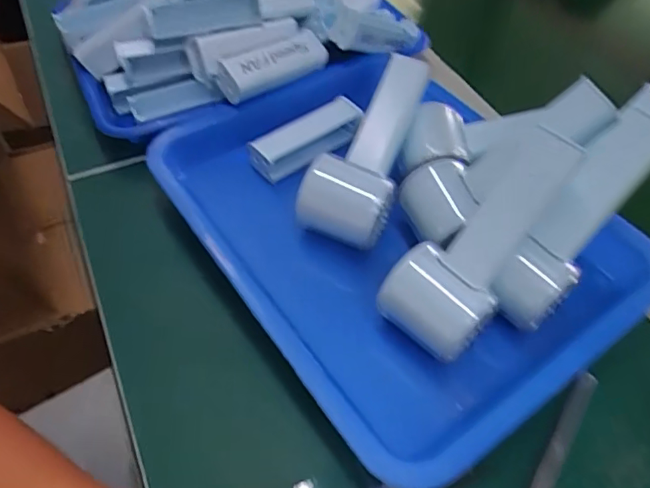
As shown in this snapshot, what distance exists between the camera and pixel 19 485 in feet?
0.89

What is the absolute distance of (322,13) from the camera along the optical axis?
495 millimetres

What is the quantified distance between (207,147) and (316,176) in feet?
0.39

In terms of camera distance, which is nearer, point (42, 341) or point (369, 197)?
point (369, 197)

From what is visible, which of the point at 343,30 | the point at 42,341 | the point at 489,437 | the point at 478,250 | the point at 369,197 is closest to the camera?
the point at 489,437

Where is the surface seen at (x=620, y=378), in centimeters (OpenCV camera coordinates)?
(19.1, 8.7, 34.3)

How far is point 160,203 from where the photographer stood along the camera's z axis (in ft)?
1.35

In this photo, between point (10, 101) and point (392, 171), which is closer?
point (392, 171)

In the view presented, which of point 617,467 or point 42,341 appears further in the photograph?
point 42,341

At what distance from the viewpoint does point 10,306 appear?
0.67 m

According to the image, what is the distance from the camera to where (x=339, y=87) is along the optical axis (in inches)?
18.65

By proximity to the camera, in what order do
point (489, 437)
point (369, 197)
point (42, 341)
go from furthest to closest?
point (42, 341) > point (369, 197) > point (489, 437)

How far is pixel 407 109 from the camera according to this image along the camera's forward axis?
404 mm

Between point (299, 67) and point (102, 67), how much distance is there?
18.3 centimetres

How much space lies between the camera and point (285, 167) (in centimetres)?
44.0

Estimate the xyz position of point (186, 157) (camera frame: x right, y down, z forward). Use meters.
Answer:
(-0.115, -0.071, 0.439)

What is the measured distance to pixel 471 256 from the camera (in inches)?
13.00

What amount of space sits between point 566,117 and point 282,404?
262mm

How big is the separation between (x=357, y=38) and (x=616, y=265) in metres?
0.29

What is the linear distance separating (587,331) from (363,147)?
7.68 inches

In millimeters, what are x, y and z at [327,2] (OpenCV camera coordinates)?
(2, -228, 501)

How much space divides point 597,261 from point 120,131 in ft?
1.26

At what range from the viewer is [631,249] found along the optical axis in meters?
0.37
